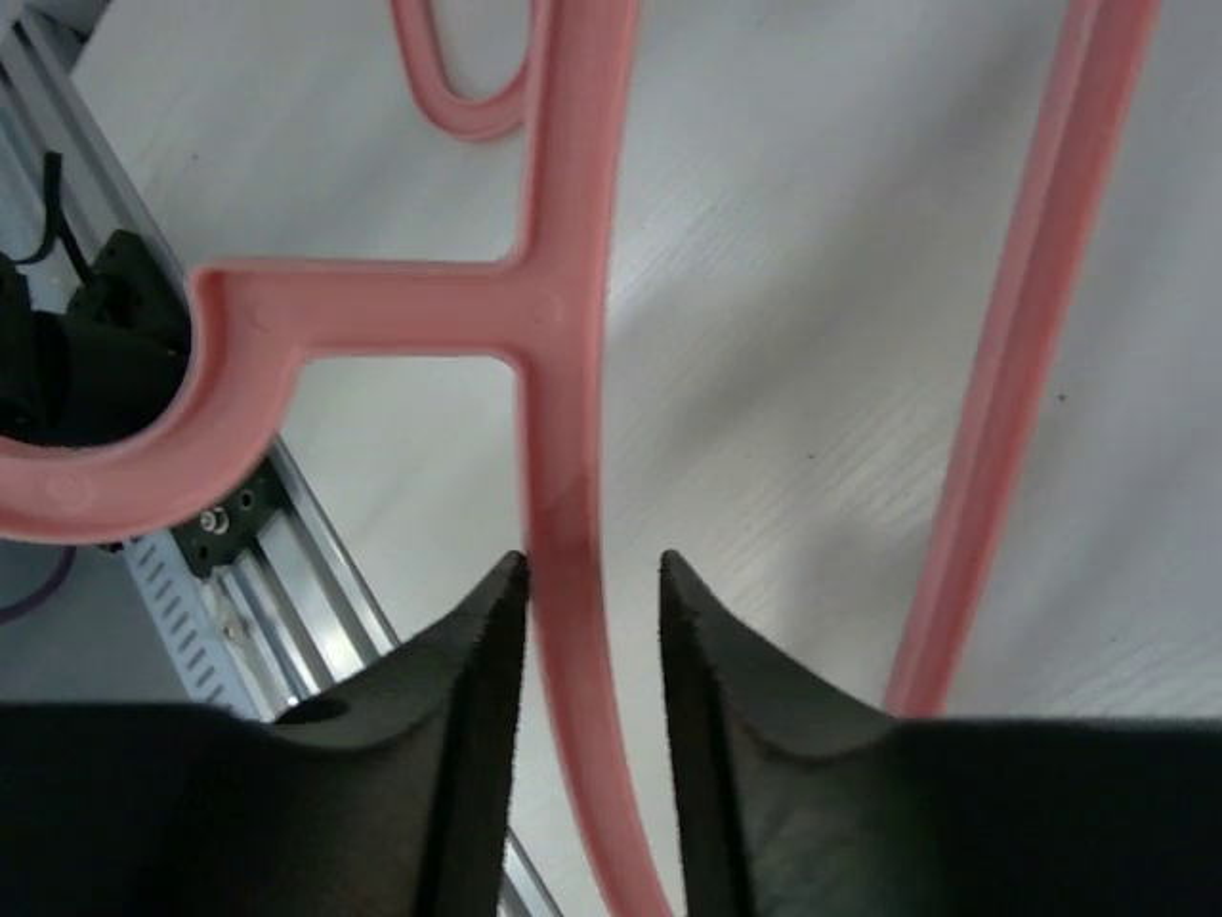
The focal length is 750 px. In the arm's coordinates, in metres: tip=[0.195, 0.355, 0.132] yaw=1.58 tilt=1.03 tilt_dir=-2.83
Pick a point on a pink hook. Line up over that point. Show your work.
Pink hook: at (1104, 33)
Spot straight below the gripper: (592, 566)
Offset right in the picture ≈ 0.107 m
Offset up in the picture ≈ 0.150 m
Picture right, in the arm's axes = (cos(yaw), sin(yaw)) = (cos(1.58), sin(1.58)) = (-0.009, 1.000)
Picture up, in the arm's axes = (-sin(yaw), cos(yaw)) = (-1.000, -0.009)
Move = offset right * picture right + offset up * picture up = 0.107 * (-0.009, 1.000) + 0.150 * (-1.000, -0.009) = (-0.151, 0.106) m
Goal = tip + move = (0.195, 0.355) + (-0.151, 0.106) = (0.044, 0.461) m
Distance to move = sqrt((-0.151)^2 + 0.106^2) = 0.184 m
Already lined up (within 0.02 m)? 0.184 >= 0.02, so no
